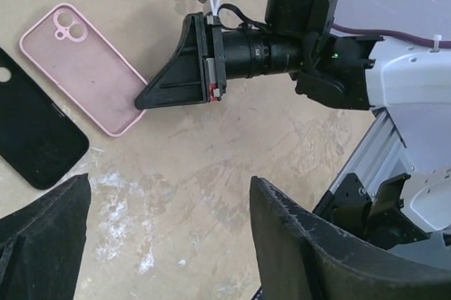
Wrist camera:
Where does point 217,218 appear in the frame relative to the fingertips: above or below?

below

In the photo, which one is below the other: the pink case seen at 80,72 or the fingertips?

the fingertips

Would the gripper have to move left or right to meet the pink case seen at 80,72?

left

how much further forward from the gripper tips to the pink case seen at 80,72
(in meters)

0.261

